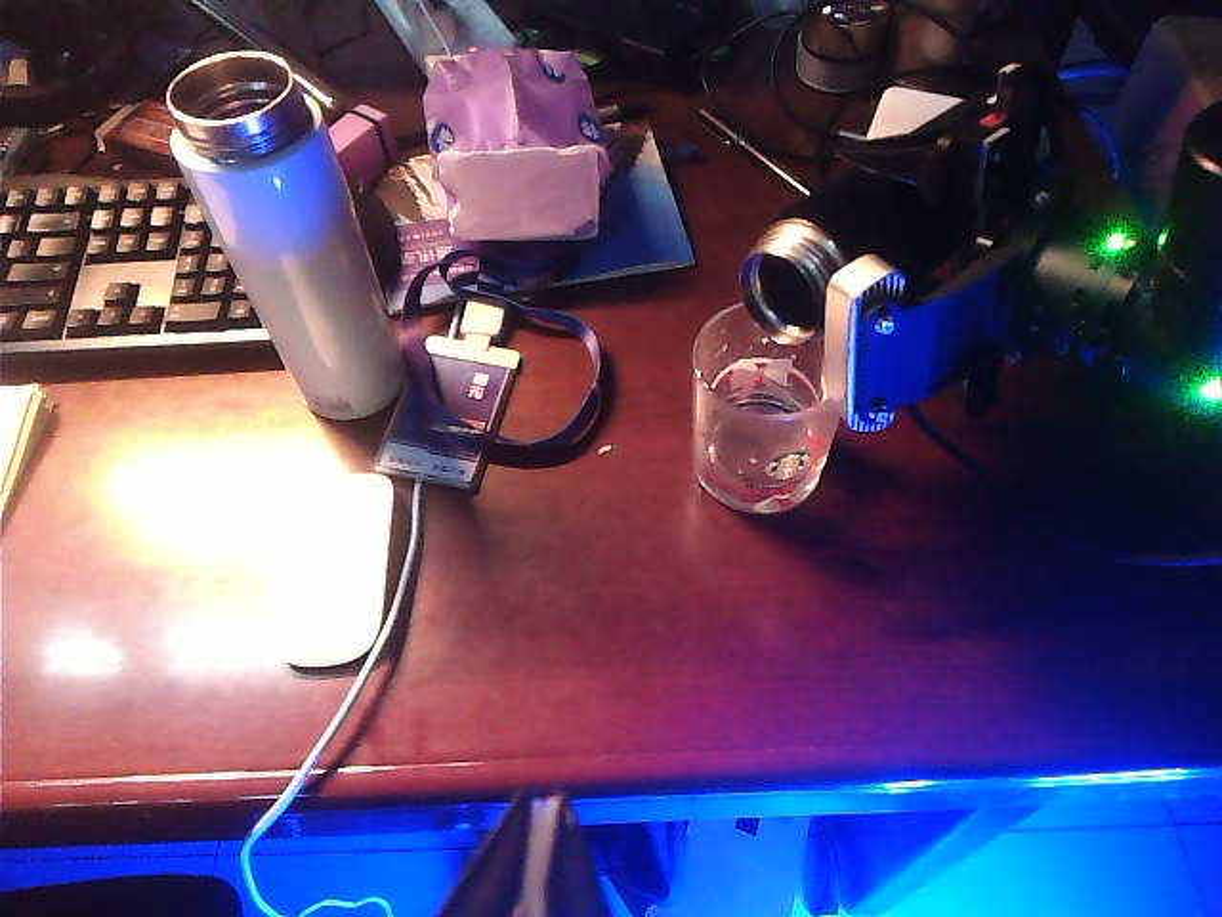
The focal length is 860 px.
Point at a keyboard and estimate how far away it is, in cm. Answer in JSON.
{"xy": [111, 266], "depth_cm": 55.7}
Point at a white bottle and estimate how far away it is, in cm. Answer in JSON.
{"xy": [252, 148], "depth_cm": 36.9}
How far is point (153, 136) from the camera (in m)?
0.643
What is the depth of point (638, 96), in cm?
69.6
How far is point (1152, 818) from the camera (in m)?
1.158
